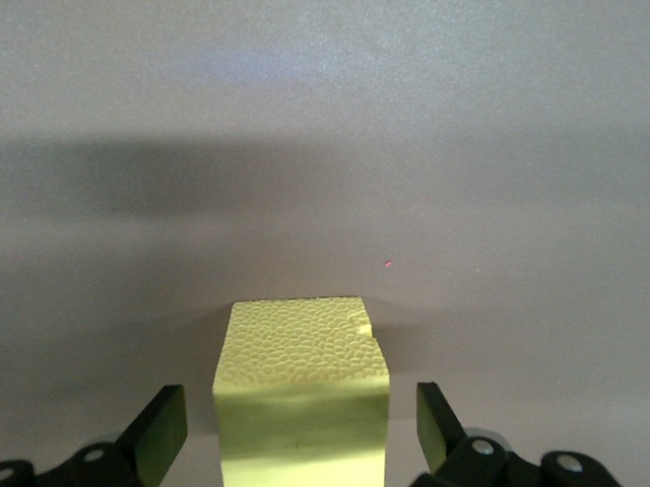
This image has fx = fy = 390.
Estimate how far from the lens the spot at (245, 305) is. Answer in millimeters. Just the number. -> 171
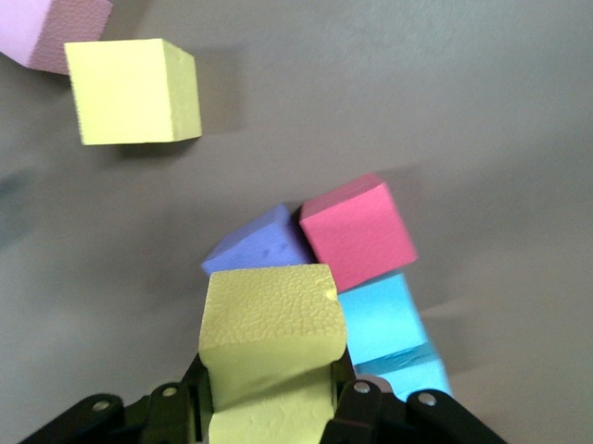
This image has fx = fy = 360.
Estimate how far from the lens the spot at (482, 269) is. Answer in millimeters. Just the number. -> 305
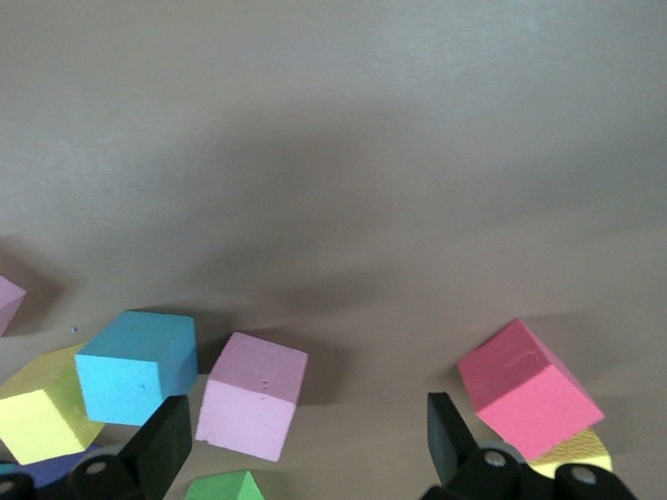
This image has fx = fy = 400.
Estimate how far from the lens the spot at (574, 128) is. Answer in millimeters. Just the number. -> 254
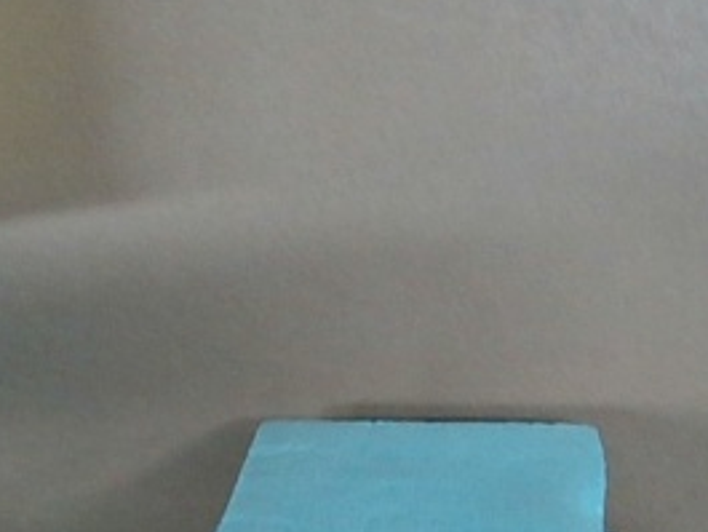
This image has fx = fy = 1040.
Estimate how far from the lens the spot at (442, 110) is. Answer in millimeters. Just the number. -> 191
